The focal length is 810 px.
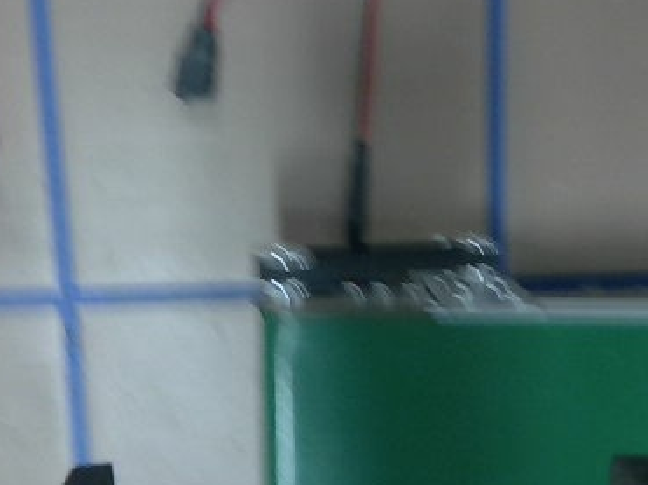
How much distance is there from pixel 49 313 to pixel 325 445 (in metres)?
0.172

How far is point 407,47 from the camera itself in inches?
16.96

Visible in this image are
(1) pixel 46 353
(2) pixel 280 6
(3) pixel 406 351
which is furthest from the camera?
(1) pixel 46 353

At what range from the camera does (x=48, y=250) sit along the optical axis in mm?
442

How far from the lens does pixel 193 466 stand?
47.2cm

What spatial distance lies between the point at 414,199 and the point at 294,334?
0.367 feet

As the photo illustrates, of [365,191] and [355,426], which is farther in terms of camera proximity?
[365,191]

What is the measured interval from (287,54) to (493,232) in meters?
0.151

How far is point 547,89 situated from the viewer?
0.441 metres

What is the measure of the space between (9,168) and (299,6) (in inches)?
7.06

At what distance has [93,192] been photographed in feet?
1.431

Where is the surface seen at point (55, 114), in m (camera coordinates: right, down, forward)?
(-0.144, -0.069, 0.426)

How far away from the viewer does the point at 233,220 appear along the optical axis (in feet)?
1.455

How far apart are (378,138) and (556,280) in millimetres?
129

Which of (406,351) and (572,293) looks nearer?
(406,351)

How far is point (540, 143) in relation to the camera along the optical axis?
1.466 feet

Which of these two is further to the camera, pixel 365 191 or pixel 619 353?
pixel 365 191

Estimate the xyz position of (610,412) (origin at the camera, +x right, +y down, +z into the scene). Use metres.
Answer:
(0.139, 0.082, 0.406)

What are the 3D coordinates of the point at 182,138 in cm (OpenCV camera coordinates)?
(-7.6, -5.6, 43.2)

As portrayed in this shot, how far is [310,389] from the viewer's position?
39.1cm

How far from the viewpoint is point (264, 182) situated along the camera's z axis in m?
0.440

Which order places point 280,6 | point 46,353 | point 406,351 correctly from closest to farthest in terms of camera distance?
point 406,351 < point 280,6 < point 46,353

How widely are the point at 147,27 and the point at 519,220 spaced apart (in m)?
0.229
